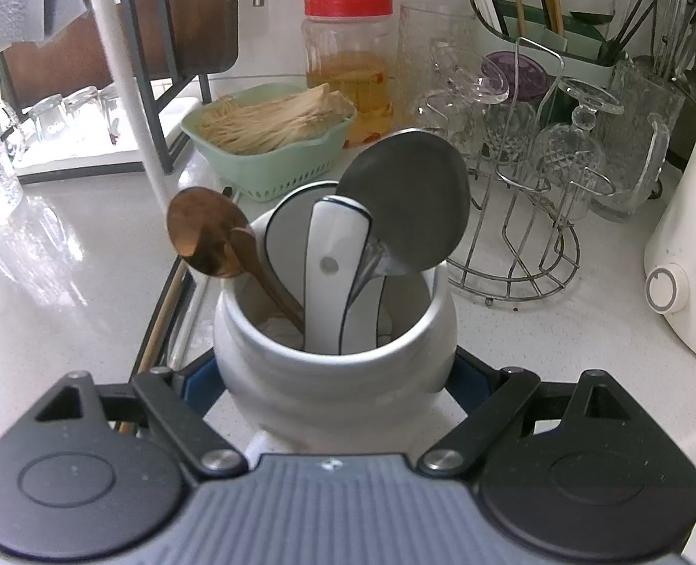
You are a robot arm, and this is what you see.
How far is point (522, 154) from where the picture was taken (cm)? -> 28.3 cm
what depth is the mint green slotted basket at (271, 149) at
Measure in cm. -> 28.7 cm
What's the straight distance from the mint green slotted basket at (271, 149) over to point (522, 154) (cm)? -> 21.0 cm
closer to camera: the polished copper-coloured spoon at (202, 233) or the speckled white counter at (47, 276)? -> the polished copper-coloured spoon
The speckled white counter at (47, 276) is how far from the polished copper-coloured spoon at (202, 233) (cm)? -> 29.1 cm
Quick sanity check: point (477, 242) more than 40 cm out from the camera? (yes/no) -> no
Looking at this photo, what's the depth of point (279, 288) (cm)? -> 9.8 cm
